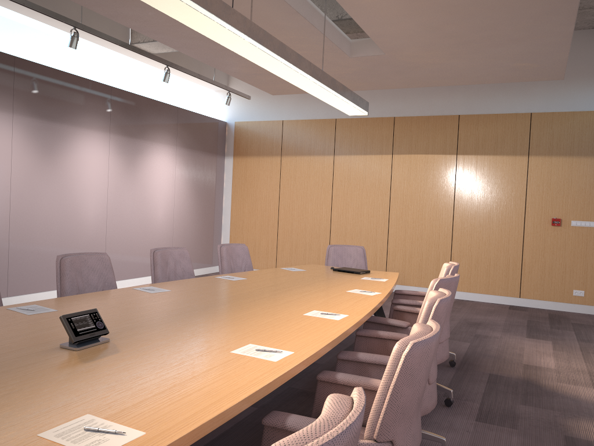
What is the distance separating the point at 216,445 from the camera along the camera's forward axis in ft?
9.75

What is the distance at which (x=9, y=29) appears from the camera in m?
6.45

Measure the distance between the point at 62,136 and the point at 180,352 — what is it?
5611mm

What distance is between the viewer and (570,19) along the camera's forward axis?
437 centimetres

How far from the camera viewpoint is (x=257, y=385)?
184cm

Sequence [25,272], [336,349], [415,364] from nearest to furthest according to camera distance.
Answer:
[415,364] → [336,349] → [25,272]

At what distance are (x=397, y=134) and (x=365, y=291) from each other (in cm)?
544

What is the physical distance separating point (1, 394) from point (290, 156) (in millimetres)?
8396

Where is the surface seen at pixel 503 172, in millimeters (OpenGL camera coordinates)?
(3295, 802, -8219)

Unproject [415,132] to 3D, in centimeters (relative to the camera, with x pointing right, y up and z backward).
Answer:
(202, 155, -880)

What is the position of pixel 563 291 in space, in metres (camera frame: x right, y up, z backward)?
(4.08, -1.04, -7.87)

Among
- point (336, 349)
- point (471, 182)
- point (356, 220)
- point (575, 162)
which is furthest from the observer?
point (356, 220)

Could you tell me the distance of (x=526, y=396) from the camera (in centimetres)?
402

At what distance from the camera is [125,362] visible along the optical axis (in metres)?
2.03

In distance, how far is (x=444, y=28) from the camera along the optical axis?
15.5ft

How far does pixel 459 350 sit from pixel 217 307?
314cm

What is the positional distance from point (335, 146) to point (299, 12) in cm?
495

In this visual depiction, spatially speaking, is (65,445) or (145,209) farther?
(145,209)

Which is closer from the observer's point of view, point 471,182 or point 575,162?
point 575,162

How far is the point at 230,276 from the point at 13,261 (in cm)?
339

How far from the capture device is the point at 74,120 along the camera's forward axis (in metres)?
7.02

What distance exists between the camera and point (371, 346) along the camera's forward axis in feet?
10.8

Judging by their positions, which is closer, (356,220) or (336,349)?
(336,349)
